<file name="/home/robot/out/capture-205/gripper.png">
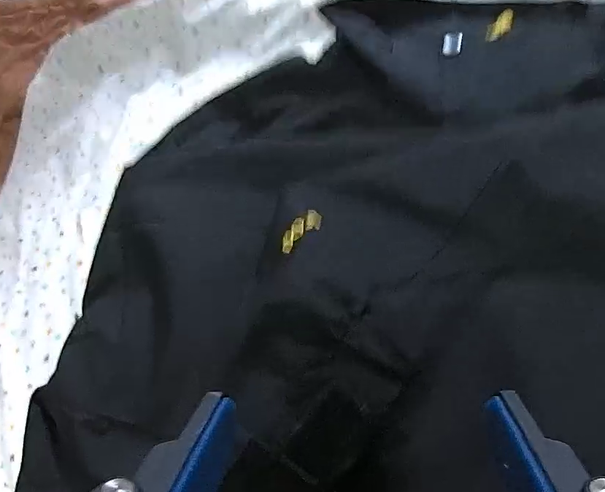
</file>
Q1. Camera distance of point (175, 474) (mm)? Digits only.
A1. 81

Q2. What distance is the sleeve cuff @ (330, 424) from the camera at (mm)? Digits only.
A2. 173

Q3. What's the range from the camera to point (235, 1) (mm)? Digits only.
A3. 453

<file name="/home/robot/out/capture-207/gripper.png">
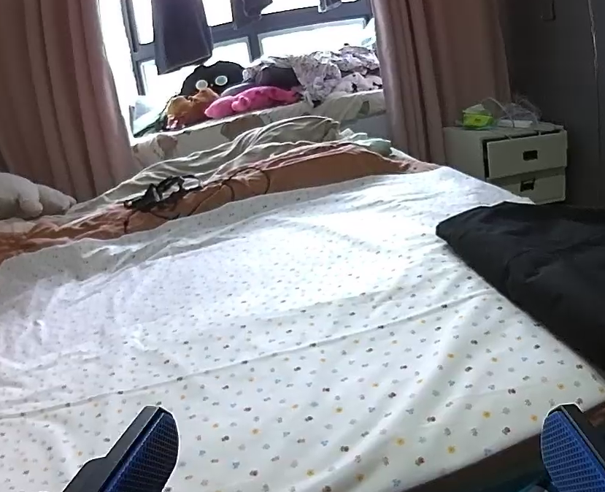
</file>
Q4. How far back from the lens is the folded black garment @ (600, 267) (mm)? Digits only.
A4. 436

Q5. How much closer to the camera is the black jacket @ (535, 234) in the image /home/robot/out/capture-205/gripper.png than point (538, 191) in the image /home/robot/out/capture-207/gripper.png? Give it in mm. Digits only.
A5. 1513

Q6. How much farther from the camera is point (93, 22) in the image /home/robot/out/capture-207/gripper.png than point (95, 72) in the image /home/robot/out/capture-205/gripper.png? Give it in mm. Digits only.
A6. 1094

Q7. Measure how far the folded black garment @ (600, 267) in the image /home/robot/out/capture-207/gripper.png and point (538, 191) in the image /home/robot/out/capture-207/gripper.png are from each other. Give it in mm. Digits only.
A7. 1435

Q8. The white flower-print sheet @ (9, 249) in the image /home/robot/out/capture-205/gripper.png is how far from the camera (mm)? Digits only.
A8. 424

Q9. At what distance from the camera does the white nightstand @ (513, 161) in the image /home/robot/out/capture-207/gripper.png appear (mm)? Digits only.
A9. 1633

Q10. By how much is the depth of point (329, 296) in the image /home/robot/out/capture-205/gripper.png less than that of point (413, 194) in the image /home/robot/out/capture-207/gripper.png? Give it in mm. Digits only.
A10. 787

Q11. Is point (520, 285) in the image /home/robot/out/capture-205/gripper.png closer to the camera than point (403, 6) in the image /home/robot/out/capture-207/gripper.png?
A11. Yes

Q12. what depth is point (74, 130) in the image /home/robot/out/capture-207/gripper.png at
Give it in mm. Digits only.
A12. 1778

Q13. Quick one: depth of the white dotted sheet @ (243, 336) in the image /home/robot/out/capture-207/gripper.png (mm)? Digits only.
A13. 552

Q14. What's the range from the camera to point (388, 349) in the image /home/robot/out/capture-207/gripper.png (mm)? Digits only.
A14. 469

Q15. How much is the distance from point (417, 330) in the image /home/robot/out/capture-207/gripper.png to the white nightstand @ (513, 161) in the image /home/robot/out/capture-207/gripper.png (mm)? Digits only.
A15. 1403

